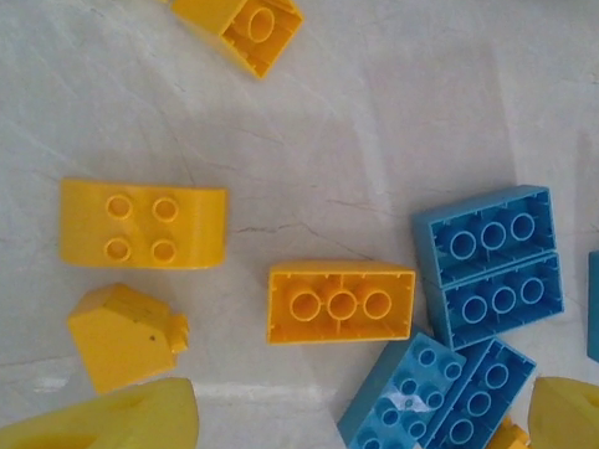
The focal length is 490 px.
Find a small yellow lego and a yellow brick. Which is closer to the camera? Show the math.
Small yellow lego: at (323, 300), depth: about 20.8 cm
Yellow brick: at (119, 226), depth: about 17.9 cm
Compare the depths: 17.9 < 20.8
Closer to the camera: yellow brick
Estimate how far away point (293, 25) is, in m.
0.197
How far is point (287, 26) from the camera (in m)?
0.196
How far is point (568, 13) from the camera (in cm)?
24.5
